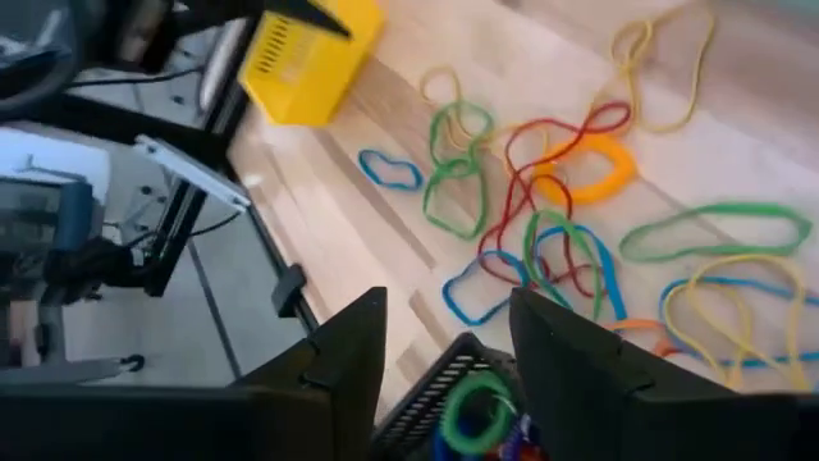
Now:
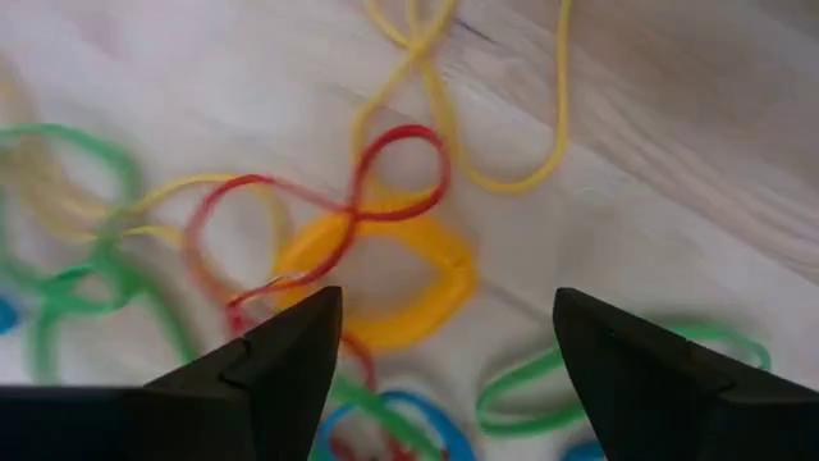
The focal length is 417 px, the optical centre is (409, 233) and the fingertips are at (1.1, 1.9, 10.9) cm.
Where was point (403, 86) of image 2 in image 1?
[617, 85]
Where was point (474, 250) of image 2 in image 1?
[638, 159]
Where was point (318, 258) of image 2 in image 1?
[559, 153]
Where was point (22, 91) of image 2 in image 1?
[460, 90]
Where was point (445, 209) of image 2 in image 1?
[628, 139]
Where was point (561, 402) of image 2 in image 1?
[676, 247]
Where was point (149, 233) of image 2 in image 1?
[488, 148]
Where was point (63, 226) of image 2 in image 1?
[458, 143]
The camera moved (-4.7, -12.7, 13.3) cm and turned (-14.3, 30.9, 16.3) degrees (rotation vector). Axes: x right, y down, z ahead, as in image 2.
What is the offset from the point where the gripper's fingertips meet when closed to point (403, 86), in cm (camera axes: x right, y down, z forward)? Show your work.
Match in image 1: (617, 85)
Lens distortion: small
Without the rotation = (617, 85) rotated by (14.3, -30.9, -16.3) degrees = (323, -52)
Shift in y = -52 - 86 = -138 px
Pixels from centre = -52 - 233 = -285 px
Depth = (focal length * move down - pixels from centre * move ahead) / shift = (417 * (-12.7) - (-285) * 13.3) / (-138) = (-5295.9 - (-3790.5)) / (-138) = -1505.4 / (-138) = 10.9 cm
Right of the camera = (x - centre x) * depth / focal length = (403 - 409) * 10.9 / 417 = -0.2 cm
Down from the camera = (y - centre y) * depth / focal length = (86 - 233) * 10.9 / 417 = -3.8 cm
Offset = (right, down, depth) - fingertips = (-0.2, -3.8, 10.9) - (1.1, 1.9, 10.9) = (-1.3, -5.7, 0.0) cm
Between the fingers? no
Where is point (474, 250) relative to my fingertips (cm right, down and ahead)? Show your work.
Match in image 1: (638, 159)
Lens distortion: small
Without the rotation = (638, 159) rotated by (14.3, -30.9, -16.3) degrees = (360, 29)
Shift in y = 29 - 250 = -221 px
Pixels from centre = 29 - 233 = -204 px
Depth = (focal length * move down - pixels from centre * move ahead) / shift = (417 * (-12.7) - (-204) * 13.3) / (-221) = (-5295.9 - (-2713.2)) / (-221) = -2582.7 / (-221) = 11.7 cm
Right of the camera = (x - centre x) * depth / focal length = (474 - 409) * 11.7 / 417 = 1.8 cm
Down from the camera = (y - centre y) * depth / focal length = (250 - 233) * 11.7 / 417 = 0.5 cm
Offset = (right, down, depth) - fingertips = (1.8, 0.5, 11.7) - (1.1, 1.9, 10.9) = (0.7, -1.4, 0.8) cm
Between the fingers? maybe
